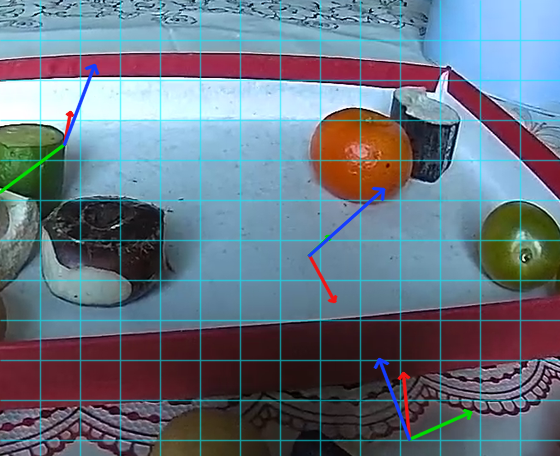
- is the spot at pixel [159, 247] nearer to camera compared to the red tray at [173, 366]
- No.
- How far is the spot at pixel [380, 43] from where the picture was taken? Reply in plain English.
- The depth is 0.505 m.
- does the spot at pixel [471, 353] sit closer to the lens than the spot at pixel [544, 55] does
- Yes.
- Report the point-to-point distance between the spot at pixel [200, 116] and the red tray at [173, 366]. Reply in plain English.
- I'd say 0.189 m.
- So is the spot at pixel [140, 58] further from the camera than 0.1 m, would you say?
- Yes.
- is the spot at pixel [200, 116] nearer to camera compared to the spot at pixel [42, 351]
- No.
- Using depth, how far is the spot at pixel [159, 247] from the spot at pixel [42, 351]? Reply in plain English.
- About 0.064 m.
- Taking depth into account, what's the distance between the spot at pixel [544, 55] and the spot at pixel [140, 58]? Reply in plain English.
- About 0.292 m.
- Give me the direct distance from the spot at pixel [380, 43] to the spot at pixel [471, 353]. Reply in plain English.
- Around 0.364 m.
